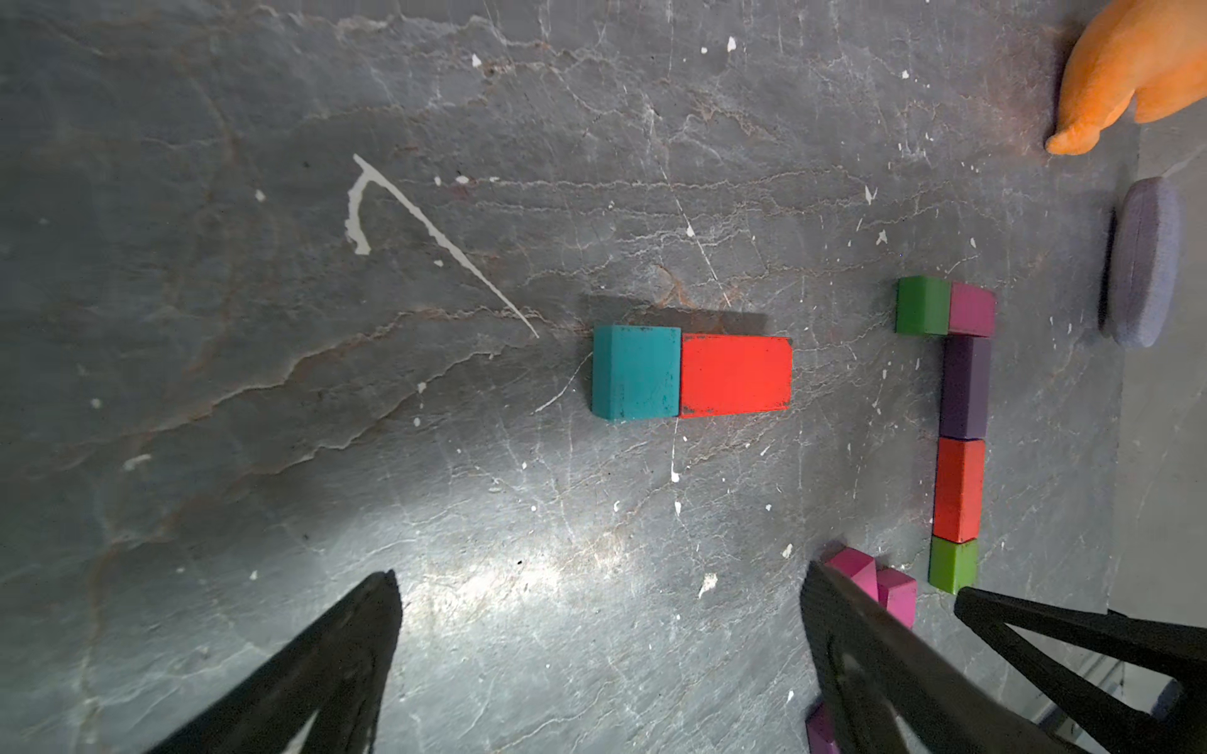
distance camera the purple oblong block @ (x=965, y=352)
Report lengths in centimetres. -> I'd estimate 26.5 centimetres.
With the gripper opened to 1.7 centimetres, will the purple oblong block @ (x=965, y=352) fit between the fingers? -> nope
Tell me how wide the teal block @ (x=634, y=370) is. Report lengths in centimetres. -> The teal block @ (x=634, y=370): about 3.2 centimetres.
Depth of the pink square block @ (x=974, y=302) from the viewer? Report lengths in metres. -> 0.261 metres or so.
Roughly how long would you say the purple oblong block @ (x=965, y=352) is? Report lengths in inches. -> I make the purple oblong block @ (x=965, y=352) about 2.4 inches.
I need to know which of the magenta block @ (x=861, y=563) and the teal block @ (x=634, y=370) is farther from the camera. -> The magenta block is further away.
